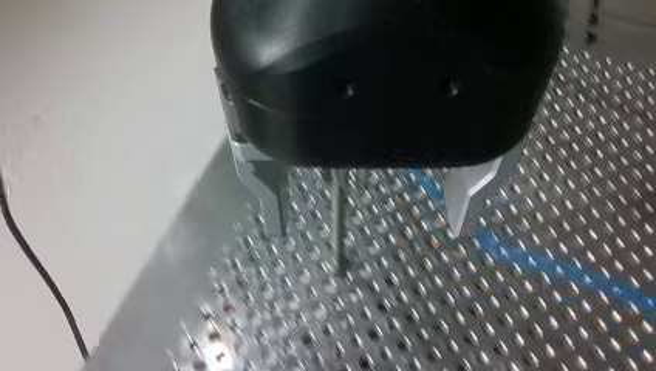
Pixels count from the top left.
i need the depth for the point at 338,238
Approximately 32.2 cm.
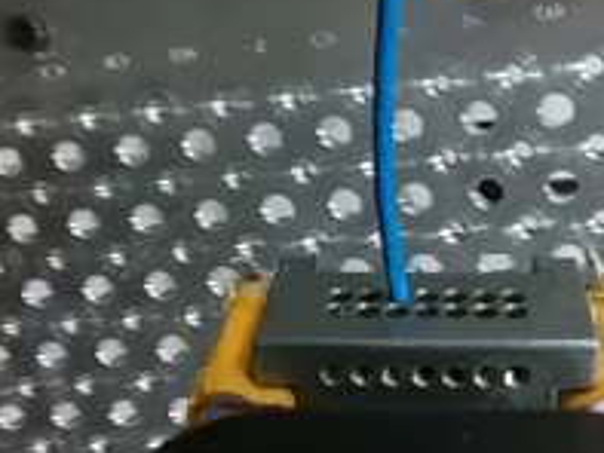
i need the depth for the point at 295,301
Approximately 12.6 cm.
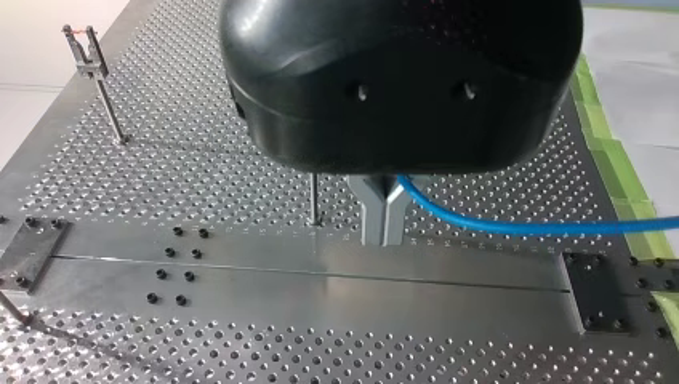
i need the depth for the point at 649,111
Approximately 76.5 cm.
